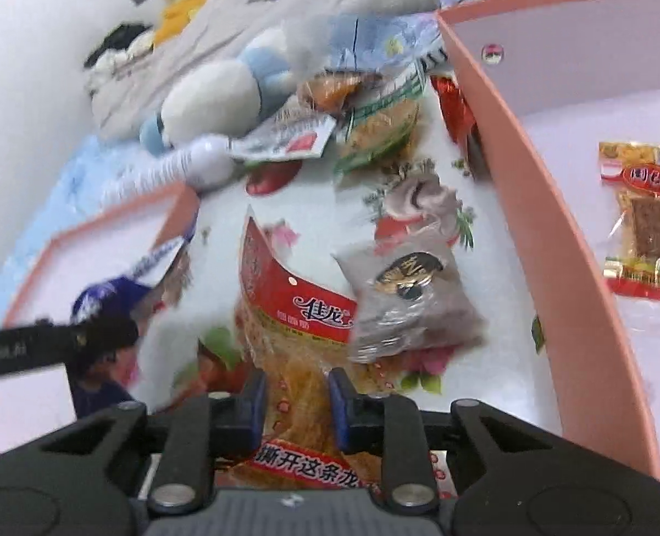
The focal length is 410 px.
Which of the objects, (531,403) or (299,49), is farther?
(299,49)

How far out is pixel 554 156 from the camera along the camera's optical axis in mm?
288

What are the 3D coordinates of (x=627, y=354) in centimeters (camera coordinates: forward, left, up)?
(7.6, -7.1, -1.9)

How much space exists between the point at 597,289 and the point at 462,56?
18.3 centimetres

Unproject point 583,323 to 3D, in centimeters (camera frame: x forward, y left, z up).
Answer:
(11.2, -8.2, -1.7)

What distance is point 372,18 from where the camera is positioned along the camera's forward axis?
19.17 inches

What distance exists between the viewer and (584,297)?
106mm

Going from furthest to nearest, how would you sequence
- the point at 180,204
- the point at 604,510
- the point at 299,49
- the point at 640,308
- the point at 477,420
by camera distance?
1. the point at 299,49
2. the point at 180,204
3. the point at 640,308
4. the point at 477,420
5. the point at 604,510

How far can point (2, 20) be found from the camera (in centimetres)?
112.2

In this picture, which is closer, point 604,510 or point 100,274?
point 604,510

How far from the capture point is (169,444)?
68 mm

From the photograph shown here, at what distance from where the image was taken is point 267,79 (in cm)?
47.5

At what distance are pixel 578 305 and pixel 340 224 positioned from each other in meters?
0.242

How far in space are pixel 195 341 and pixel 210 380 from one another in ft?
0.155

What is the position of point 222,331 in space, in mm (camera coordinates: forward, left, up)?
(316, 86, -51)

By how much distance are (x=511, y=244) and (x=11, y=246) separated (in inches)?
64.13

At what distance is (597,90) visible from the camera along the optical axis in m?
0.296

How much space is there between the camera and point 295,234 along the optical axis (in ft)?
1.167

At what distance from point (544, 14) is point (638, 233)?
19.2cm

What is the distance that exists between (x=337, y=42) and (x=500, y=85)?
0.265 meters

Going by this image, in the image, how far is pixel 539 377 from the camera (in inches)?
7.67

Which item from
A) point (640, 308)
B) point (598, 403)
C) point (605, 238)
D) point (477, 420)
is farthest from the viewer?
point (605, 238)

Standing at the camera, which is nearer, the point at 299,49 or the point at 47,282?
the point at 299,49
